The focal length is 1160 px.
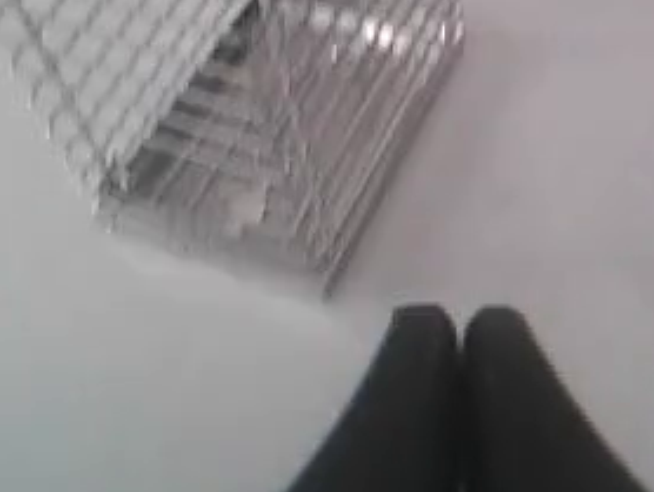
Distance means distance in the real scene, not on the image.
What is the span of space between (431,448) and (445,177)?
394 mm

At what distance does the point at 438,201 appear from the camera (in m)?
0.47

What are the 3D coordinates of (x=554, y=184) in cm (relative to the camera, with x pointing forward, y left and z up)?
(47.2, -9.3, 2.4)

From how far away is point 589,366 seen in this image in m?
0.43

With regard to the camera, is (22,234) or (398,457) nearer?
(398,457)

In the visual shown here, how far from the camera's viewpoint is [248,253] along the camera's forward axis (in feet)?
1.51

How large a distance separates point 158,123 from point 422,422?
0.42 metres

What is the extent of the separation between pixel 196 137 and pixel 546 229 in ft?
0.49

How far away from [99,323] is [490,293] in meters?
0.35

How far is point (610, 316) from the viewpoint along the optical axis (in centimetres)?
43.6

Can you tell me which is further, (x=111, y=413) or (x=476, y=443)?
(x=111, y=413)

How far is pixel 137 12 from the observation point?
0.54 meters

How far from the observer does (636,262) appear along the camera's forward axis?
0.45 m

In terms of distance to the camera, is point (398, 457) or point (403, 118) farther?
point (403, 118)

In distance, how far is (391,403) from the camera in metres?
0.09

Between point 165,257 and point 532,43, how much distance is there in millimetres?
190

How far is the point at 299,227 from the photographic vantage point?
18.27 inches

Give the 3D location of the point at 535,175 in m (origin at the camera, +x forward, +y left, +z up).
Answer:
(0.475, -0.086, 0.029)

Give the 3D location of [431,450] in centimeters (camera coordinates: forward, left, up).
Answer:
(8.7, -0.8, -1.5)

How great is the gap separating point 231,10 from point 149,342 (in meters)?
0.17

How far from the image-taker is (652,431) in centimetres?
41.0
